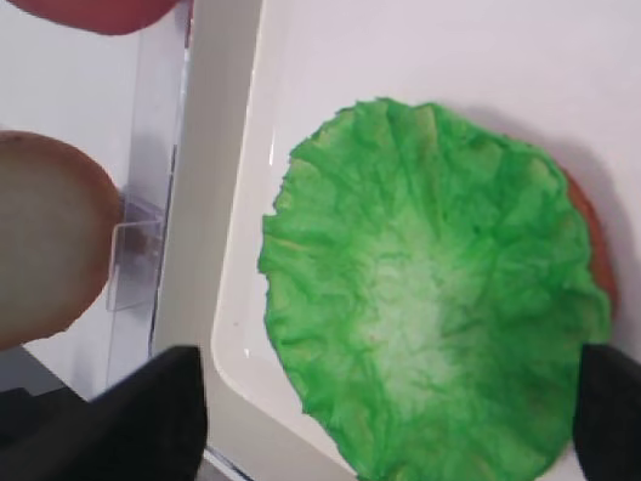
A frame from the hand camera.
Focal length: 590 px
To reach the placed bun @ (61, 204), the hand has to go left.
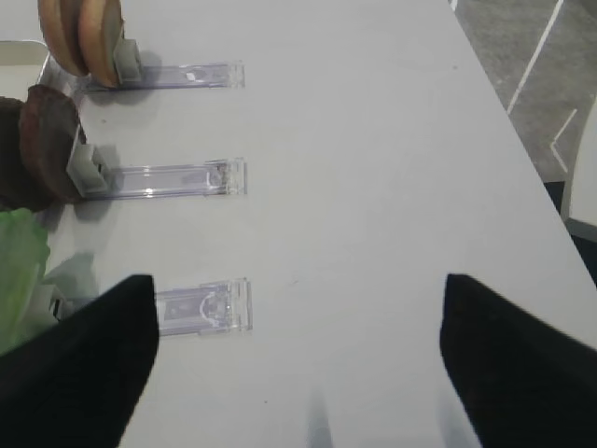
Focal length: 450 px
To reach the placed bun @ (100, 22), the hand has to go left.
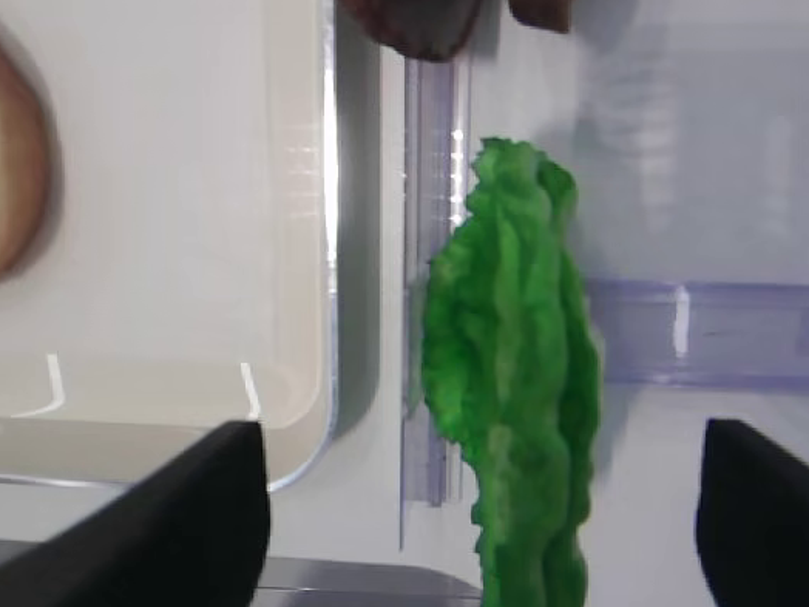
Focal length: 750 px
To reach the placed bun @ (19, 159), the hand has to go left.
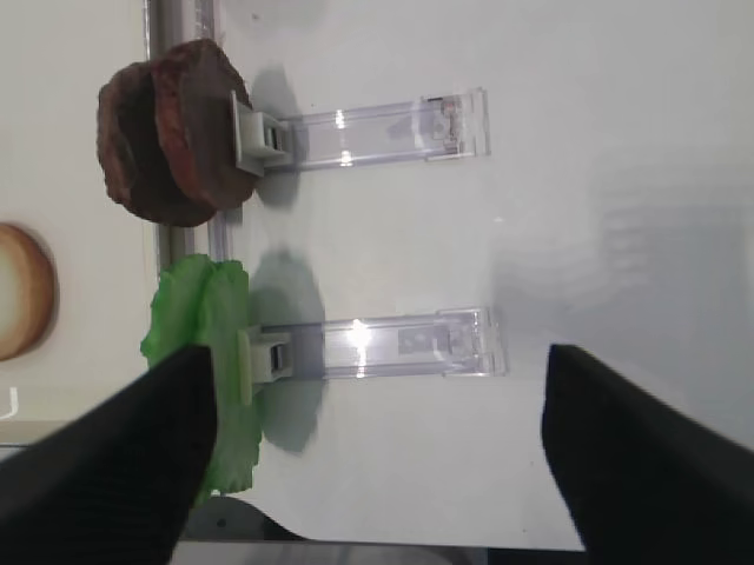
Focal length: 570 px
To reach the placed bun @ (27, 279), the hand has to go left.
